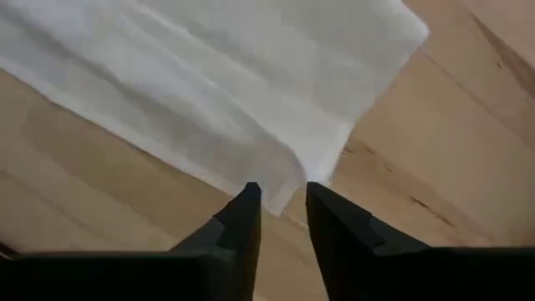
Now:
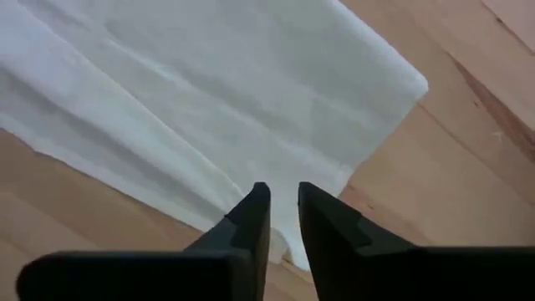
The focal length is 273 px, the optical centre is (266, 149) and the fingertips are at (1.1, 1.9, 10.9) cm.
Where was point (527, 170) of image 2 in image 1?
out of view
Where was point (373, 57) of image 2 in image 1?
[377, 8]
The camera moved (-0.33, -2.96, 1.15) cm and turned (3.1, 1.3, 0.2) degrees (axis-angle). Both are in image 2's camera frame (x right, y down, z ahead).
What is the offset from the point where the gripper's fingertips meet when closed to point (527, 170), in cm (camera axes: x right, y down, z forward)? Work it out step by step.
In image 1: out of view, so can't triangulate
Depth ≈ 24.6 cm
Right of the camera ≈ 23.8 cm
Down from the camera ≈ 1.9 cm
Offset = (right, down, depth) - fingertips = (23.8, 1.9, 24.6) - (1.1, 1.9, 10.9) = (22.7, 0.0, 13.7) cm
Between the fingers? no
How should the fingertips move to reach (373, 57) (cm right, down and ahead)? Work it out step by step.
In image 1: (377, 8)
Lens distortion: small
With the camera's turn undone = (377, 8) rotated by (-3.1, -1.3, -0.2) degrees = (367, 27)
Parallax in y = 27 - 57 = -30 px
Pixels from centre = 27 - 149 = -122 px
Depth = (focal length × move down - pixels from centre × move ahead) / parallax = (273 × (-2.96) - (-122) × 1.15) / (-30) = (-808.08 - (-140.3)) / (-30) = -667.78 / (-30) = 22.3 cm
Right of the camera = (x - centre x) × depth / focal length = (373 - 266) × 22.3 / 273 = 8.7 cm
Down from the camera = (y - centre y) × depth / focal length = (57 - 149) × 22.3 / 273 = -7.5 cm
Offset = (right, down, depth) - fingertips = (8.7, -7.5, 22.3) - (1.1, 1.9, 10.9) = (7.6, -9.4, 11.4) cm
Between the fingers? no
